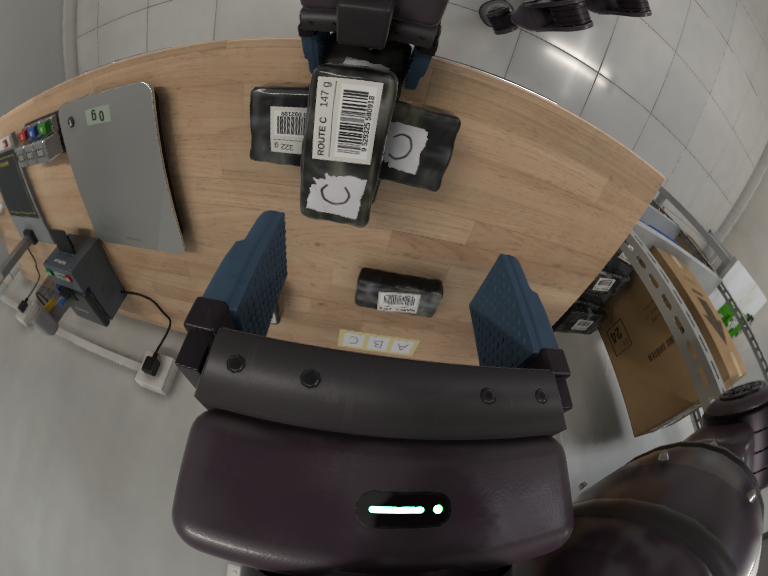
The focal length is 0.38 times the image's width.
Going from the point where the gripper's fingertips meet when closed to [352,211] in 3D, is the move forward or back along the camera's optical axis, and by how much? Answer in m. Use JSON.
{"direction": "forward", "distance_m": 0.091}

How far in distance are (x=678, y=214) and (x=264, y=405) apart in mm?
2325

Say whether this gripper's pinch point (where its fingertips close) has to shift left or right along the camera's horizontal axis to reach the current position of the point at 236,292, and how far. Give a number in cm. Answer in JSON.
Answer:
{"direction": "left", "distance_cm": 4.7}

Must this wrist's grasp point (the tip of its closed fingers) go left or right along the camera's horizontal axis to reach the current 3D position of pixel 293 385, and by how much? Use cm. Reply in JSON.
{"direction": "left", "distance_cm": 2.2}

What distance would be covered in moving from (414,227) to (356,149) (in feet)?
0.65

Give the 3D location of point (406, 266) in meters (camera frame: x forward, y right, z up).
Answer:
(0.422, 0.033, 0.031)

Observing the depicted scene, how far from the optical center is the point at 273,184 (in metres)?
0.33

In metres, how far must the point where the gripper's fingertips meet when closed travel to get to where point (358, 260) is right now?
0.29

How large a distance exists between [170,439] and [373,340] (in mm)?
503

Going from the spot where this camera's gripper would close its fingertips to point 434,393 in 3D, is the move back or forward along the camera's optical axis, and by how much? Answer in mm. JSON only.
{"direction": "back", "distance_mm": 67}

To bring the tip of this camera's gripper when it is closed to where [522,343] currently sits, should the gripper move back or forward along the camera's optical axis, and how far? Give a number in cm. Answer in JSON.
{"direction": "back", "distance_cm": 3.7}

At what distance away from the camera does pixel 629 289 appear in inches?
23.32

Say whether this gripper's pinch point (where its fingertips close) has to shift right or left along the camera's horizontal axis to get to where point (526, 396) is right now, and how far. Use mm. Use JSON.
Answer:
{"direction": "right", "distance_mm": 36}

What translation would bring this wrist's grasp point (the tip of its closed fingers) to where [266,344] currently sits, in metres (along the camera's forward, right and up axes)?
(-0.067, -0.030, -0.025)

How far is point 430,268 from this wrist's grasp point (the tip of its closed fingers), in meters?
0.30

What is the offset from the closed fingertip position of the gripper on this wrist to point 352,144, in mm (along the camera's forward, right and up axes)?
(50, -24, 87)

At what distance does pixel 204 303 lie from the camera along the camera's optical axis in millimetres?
72

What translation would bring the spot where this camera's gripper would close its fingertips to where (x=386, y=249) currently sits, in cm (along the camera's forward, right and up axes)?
(26.9, 0.1, 4.2)

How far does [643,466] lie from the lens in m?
0.07

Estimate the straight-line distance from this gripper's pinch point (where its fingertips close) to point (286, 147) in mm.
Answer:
163
